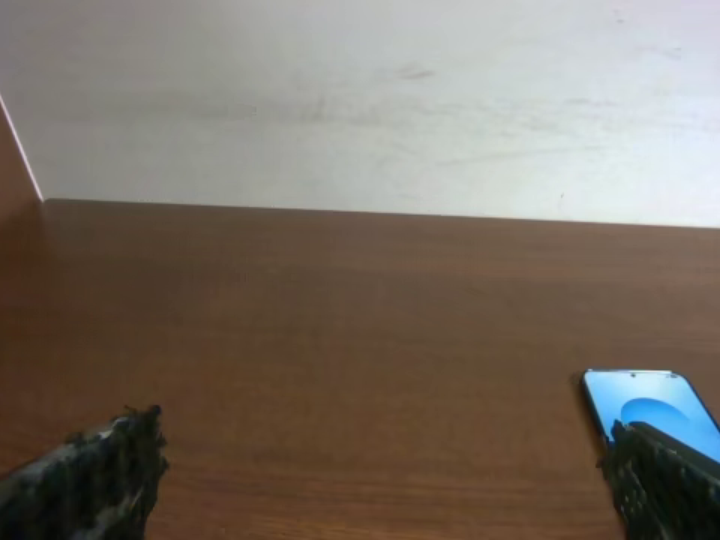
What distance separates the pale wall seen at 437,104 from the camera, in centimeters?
I'd say 56.0 centimeters.
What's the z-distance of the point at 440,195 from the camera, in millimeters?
It's roughly 613 millimeters from the lens.
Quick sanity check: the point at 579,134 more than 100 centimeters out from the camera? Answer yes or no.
no
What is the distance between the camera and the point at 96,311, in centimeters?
The point at 96,311 sits about 46.0 centimeters away.
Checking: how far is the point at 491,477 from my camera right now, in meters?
Estimated at 0.283 meters.
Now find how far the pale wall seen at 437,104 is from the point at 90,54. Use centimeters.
Around 42.5 centimeters.
